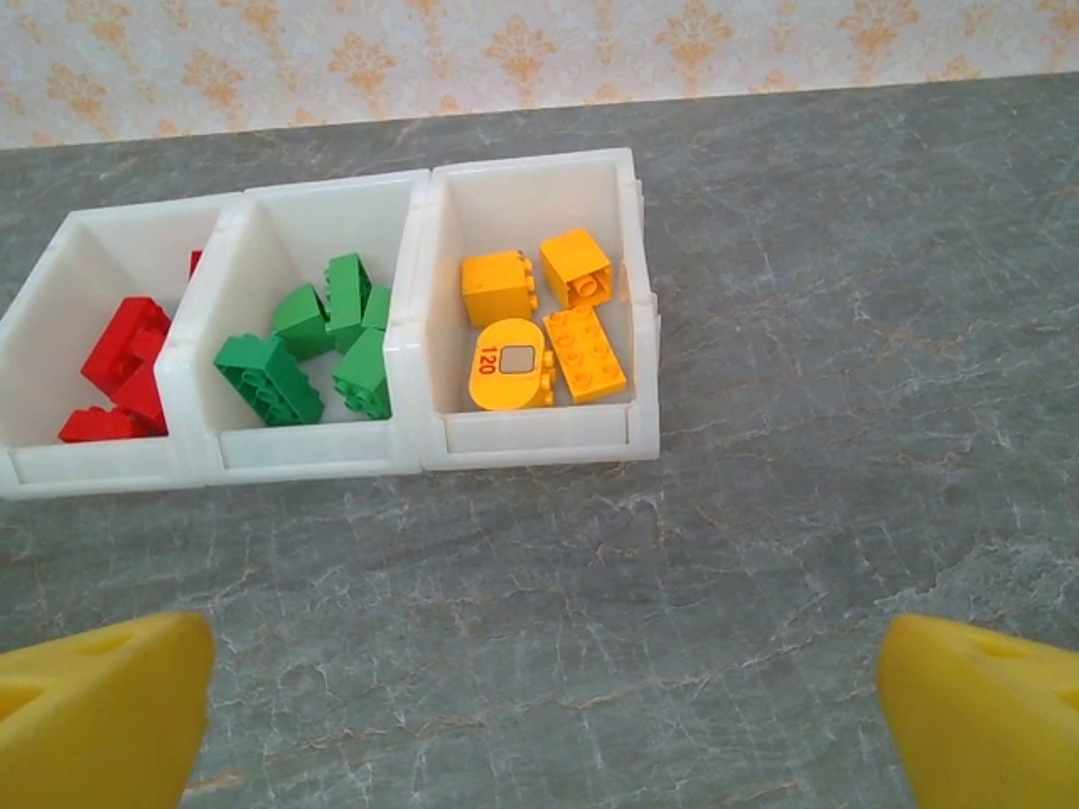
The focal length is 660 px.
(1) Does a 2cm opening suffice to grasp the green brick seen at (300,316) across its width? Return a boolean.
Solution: False
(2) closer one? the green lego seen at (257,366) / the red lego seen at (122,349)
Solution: The green lego
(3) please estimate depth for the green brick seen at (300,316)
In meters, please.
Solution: 0.403m
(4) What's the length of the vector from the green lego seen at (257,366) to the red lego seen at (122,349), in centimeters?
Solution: 13.6cm
